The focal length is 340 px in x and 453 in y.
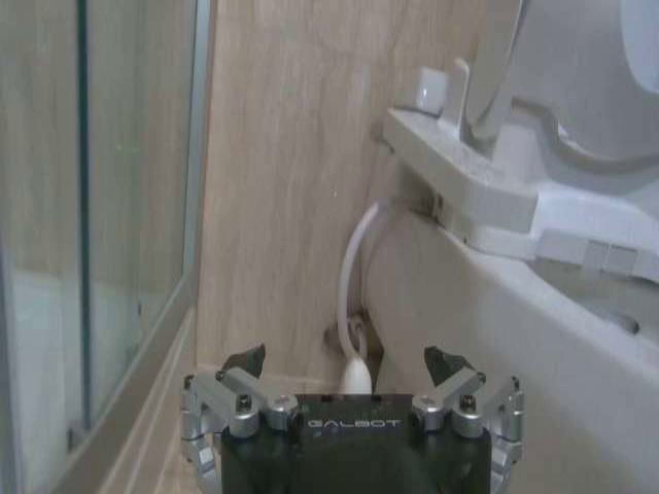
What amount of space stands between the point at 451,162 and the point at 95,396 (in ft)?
1.457

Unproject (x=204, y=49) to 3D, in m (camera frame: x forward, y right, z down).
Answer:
(0.616, -0.232, -0.277)

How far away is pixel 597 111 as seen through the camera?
16.18 inches

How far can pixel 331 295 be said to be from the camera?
2.474 ft

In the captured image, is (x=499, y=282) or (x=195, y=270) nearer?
(x=499, y=282)

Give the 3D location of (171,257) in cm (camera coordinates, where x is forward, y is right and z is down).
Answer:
(62.0, -29.4, 1.2)

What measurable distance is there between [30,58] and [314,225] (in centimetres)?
51.4

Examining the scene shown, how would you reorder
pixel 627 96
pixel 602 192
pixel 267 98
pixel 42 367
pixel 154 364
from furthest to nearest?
1. pixel 267 98
2. pixel 154 364
3. pixel 602 192
4. pixel 627 96
5. pixel 42 367

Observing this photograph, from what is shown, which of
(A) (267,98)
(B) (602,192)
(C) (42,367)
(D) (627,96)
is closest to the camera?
(C) (42,367)

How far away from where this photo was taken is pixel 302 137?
69.0 cm

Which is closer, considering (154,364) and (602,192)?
(602,192)

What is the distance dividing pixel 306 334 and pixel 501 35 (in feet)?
1.825

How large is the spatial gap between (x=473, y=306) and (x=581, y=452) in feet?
0.458

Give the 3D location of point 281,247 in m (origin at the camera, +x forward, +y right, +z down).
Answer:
(0.711, -0.103, -0.003)

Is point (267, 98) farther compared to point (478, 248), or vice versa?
point (267, 98)

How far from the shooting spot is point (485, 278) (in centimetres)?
36.4

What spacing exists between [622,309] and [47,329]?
726mm

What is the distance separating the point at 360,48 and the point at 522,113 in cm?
37.3

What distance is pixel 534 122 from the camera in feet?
1.386

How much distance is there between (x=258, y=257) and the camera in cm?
70.4

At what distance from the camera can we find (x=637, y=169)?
0.462 m

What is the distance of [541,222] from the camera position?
42.9 cm

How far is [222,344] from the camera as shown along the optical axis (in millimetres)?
711
